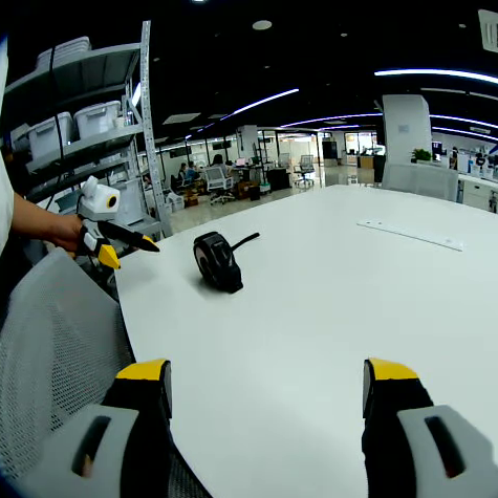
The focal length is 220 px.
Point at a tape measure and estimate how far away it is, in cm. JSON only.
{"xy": [218, 260], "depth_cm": 33.3}
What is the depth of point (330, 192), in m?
1.006
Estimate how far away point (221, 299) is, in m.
0.336
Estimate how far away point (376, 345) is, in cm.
21.4
